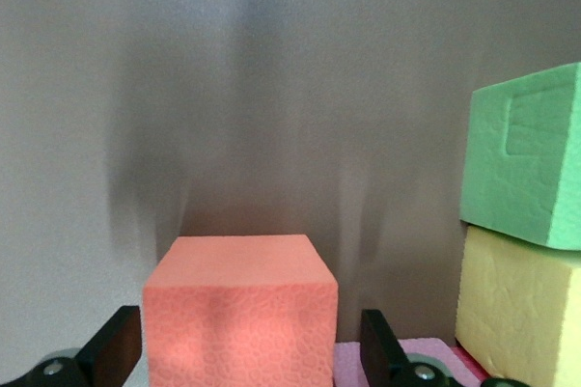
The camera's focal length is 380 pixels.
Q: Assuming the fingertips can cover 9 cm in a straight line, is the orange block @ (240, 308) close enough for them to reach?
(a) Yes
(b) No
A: (a) Yes
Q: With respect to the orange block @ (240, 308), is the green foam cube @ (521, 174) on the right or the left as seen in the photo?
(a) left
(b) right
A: (b) right
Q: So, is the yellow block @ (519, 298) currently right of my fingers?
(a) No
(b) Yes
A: (b) Yes
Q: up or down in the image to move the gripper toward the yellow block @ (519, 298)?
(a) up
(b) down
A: (a) up
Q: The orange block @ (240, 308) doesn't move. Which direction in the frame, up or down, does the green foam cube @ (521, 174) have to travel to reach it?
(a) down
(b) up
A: (a) down
